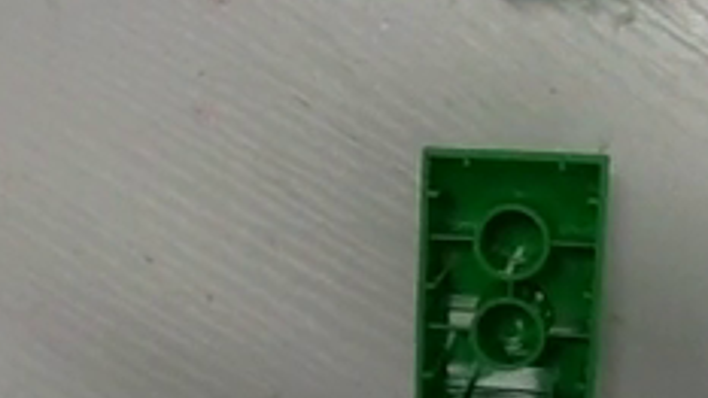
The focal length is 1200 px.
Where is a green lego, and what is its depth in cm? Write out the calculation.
Location: (512, 220)
Endpoints: (421, 284), (600, 291)
Span in pixels = sqrt((600 - 421)^2 + (291 - 284)^2) = 179 px
Physical span: about 3.2 cm
Distance = focal length * physical span / span in pixels = 1200 * 3.2 / 179 = 21.5 cm
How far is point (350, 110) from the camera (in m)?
0.225
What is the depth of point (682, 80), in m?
0.214
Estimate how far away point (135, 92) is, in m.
0.231
